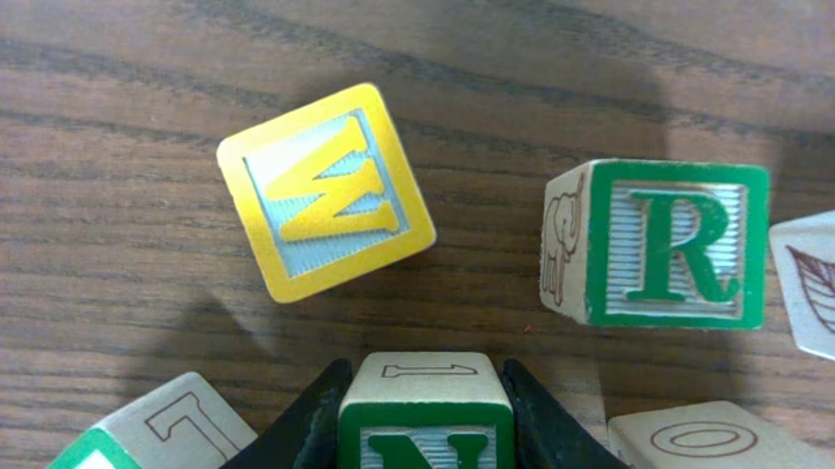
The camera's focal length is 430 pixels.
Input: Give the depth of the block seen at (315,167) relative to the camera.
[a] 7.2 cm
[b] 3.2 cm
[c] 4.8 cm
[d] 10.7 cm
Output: [a] 7.2 cm
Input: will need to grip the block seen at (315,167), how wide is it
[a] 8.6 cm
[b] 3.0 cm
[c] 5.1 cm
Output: [b] 3.0 cm
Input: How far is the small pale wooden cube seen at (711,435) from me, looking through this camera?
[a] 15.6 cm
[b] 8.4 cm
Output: [b] 8.4 cm
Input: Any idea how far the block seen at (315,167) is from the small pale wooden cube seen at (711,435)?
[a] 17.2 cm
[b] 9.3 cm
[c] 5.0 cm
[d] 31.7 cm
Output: [b] 9.3 cm
